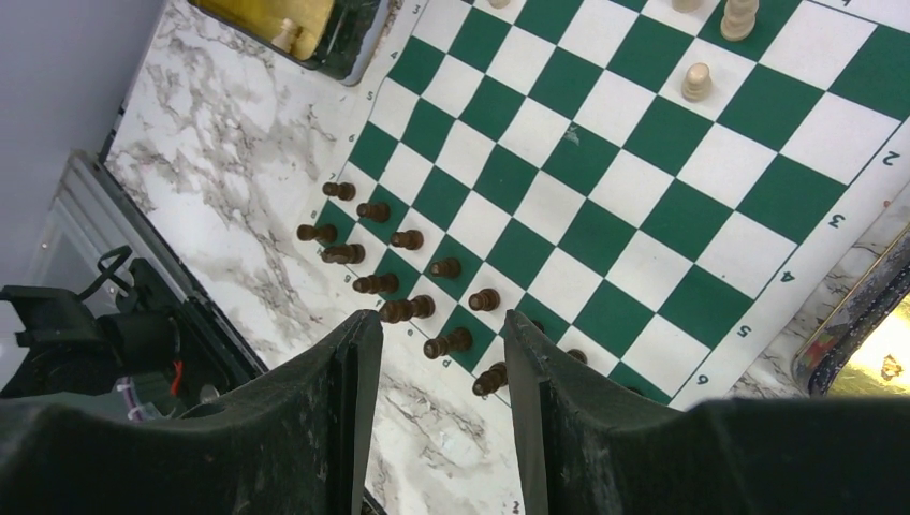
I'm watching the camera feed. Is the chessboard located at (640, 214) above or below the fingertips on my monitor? above
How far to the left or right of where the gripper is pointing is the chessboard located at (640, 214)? 0.117 m right
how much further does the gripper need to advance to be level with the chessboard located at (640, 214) 0.123 m
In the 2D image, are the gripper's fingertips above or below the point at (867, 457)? above
